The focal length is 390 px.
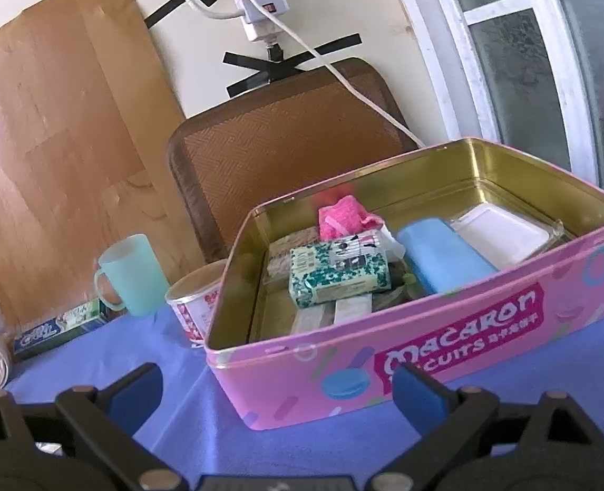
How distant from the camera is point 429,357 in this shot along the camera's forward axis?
0.691ft

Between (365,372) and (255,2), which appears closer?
(365,372)

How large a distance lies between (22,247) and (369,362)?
62.2 centimetres

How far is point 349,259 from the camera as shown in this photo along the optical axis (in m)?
0.30

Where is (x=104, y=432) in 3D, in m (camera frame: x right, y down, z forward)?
(-0.039, 0.037, 0.065)

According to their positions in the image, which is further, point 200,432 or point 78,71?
point 78,71

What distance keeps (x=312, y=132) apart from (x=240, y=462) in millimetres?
474

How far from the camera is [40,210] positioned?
542 millimetres

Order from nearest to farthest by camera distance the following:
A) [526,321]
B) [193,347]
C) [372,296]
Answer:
1. [526,321]
2. [372,296]
3. [193,347]

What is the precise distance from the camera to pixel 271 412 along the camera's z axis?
0.23 metres

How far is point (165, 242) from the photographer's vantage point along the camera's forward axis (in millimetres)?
601

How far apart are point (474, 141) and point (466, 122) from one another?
0.666ft

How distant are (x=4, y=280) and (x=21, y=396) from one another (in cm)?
27.2

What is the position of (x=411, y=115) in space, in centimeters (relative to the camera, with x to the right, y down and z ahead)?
(18.9, -22.5, 63.3)

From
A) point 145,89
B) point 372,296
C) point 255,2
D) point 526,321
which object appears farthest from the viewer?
point 145,89

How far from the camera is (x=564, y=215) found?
0.29 m

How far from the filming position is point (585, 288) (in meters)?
0.19

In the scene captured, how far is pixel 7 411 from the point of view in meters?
0.06

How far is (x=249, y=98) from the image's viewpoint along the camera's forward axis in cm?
55.8

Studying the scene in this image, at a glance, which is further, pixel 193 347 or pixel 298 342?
pixel 193 347

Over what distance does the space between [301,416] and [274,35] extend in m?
0.53

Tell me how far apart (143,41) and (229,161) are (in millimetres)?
237

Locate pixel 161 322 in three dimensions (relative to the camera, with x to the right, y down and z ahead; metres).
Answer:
(-0.174, 0.094, 0.457)
